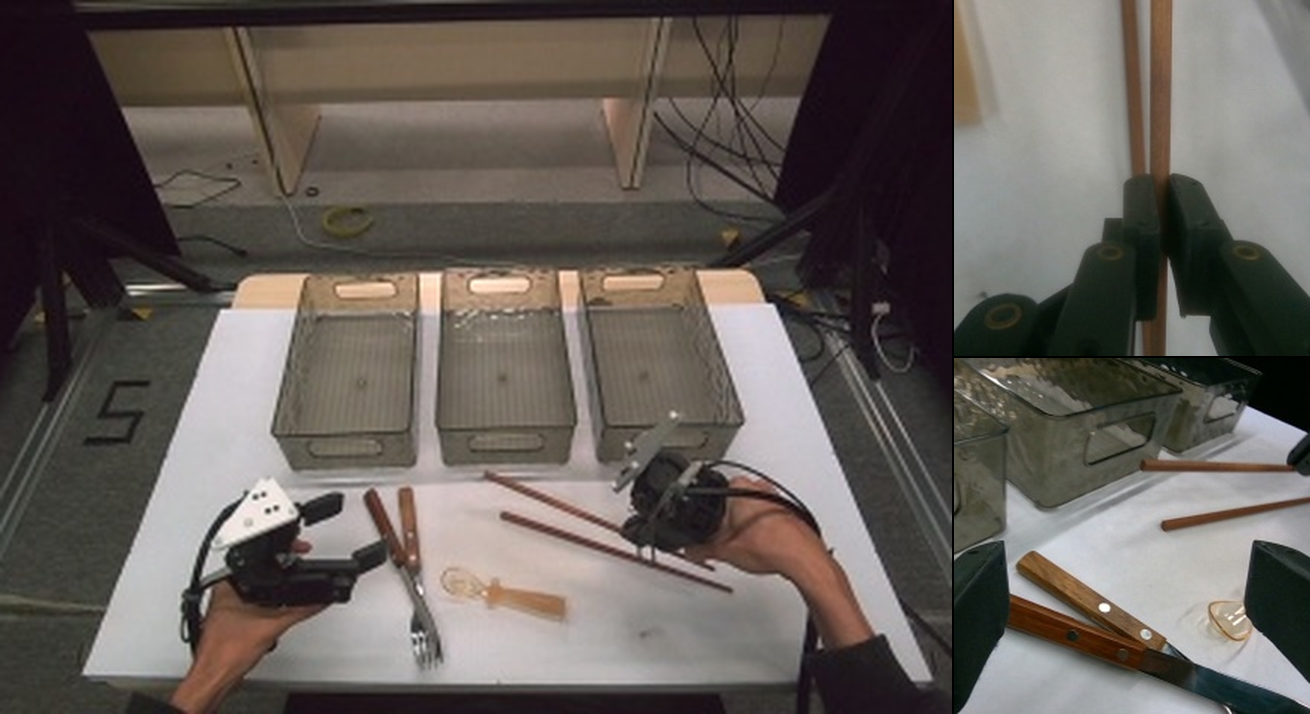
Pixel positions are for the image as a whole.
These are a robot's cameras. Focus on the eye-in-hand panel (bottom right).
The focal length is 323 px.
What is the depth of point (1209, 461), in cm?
36.8
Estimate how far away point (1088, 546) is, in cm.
22.9
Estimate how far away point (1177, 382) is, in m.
0.321
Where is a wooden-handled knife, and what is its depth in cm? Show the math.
Pixel: (1085, 602)
Edges: (1022, 558), (1159, 650)
Span in the image = sqrt((1159 - 1022)^2 + (650 - 558)^2) = 165 px
Actual span ≈ 9.5 cm
Depth = focal length * actual span / span in the image = 323 * 9.5 / 165 = 18.6 cm
